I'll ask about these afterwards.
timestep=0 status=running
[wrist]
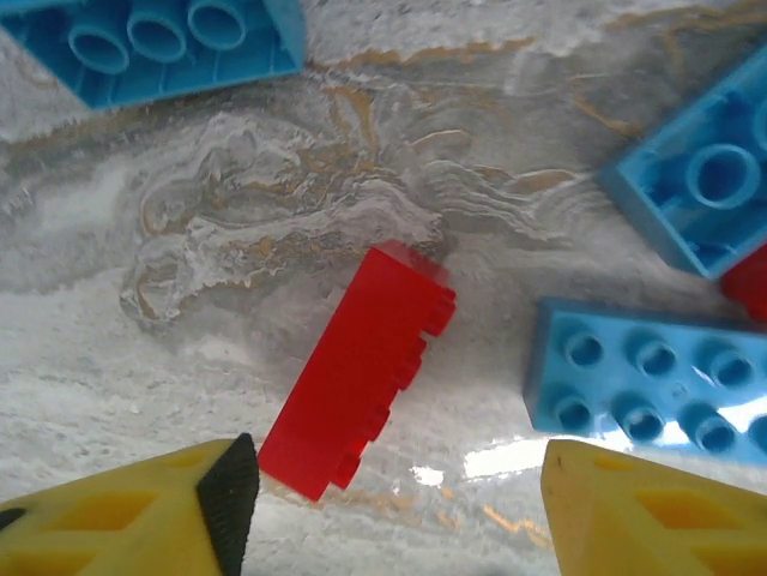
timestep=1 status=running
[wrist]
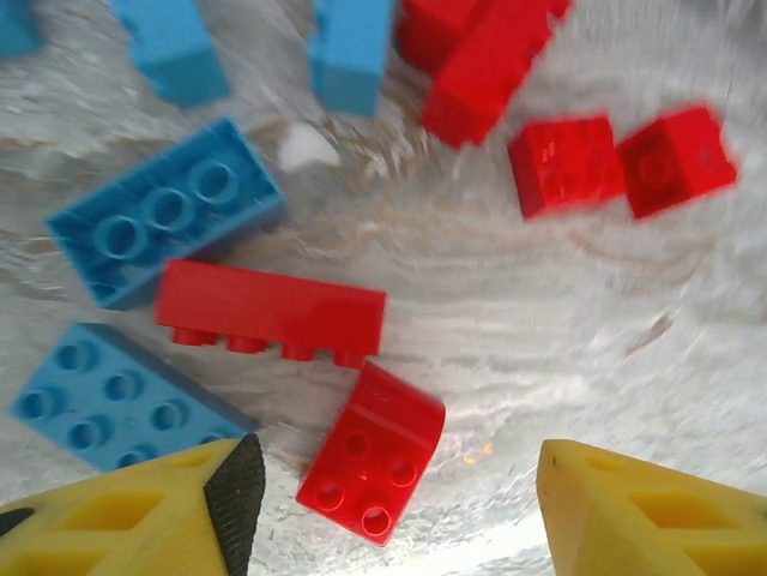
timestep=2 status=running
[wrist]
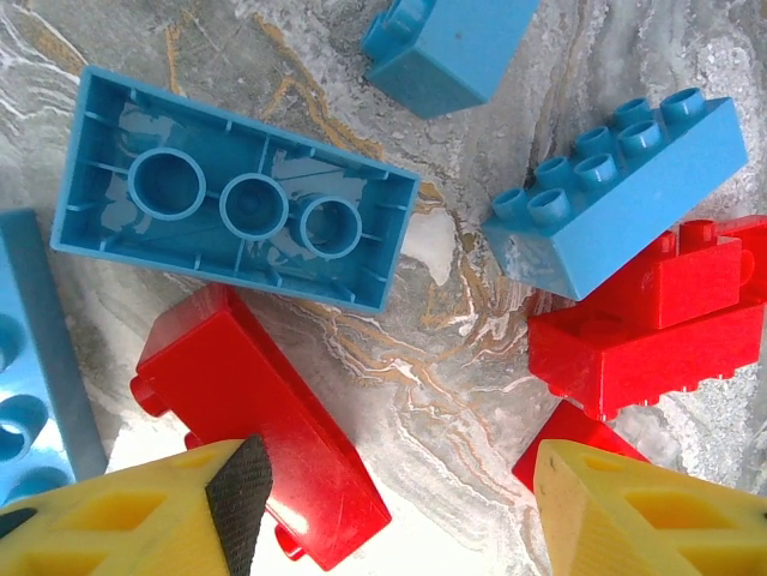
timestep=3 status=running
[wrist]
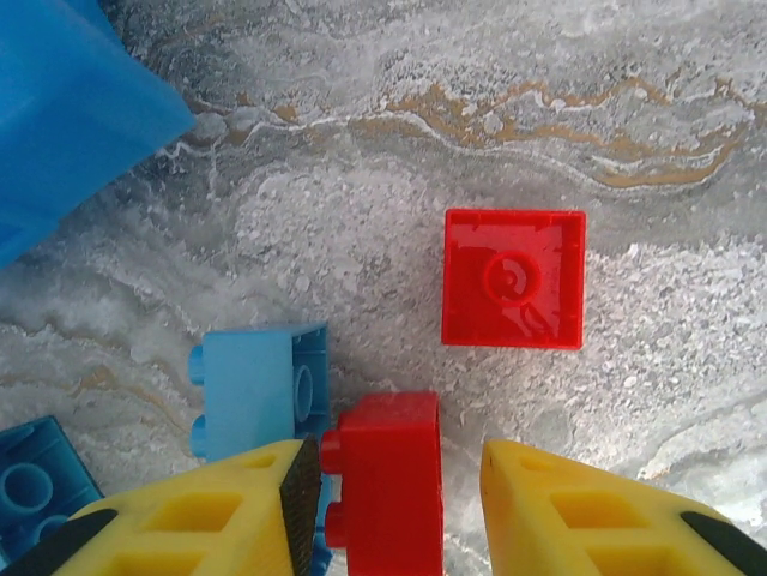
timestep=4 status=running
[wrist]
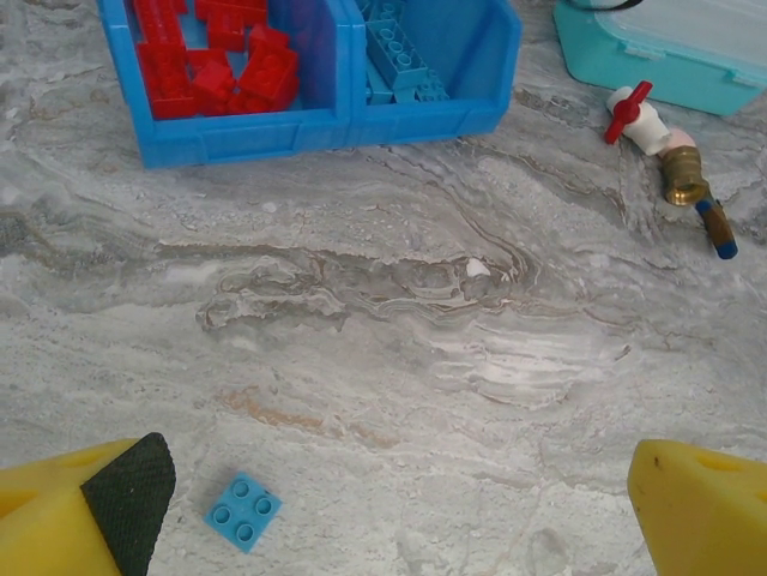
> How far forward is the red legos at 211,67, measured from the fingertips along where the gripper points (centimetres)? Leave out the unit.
34.6
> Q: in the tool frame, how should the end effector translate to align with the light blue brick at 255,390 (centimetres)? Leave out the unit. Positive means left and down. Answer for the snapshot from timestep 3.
[2.9, -1.2]
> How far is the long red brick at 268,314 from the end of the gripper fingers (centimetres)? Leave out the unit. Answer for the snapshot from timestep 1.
6.1
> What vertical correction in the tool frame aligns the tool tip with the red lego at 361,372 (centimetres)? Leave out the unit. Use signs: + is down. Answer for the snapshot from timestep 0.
-0.7
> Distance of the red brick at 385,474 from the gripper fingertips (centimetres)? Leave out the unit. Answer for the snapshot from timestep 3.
0.3
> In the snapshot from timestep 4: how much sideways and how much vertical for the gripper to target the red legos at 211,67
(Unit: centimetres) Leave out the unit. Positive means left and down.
[14.9, -7.0]
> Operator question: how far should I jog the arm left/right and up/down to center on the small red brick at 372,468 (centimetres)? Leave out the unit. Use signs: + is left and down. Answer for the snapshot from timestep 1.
[0.7, 3.9]
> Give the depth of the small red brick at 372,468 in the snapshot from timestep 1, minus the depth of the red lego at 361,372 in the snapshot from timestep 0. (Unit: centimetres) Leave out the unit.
3.4
